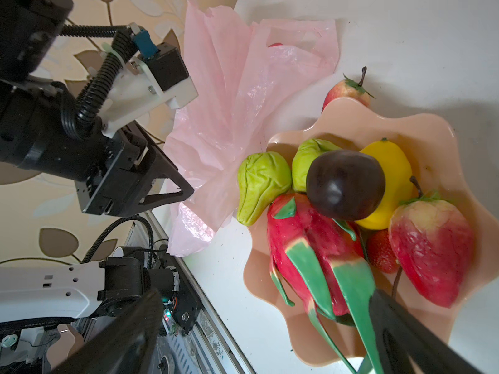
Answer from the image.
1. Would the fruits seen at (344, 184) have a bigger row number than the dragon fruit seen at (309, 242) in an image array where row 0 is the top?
no
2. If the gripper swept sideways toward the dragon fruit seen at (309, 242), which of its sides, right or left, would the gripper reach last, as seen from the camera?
right
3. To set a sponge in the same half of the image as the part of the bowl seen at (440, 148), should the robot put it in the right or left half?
right
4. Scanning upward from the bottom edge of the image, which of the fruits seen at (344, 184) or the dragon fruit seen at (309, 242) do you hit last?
the fruits
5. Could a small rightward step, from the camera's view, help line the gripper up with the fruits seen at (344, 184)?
yes
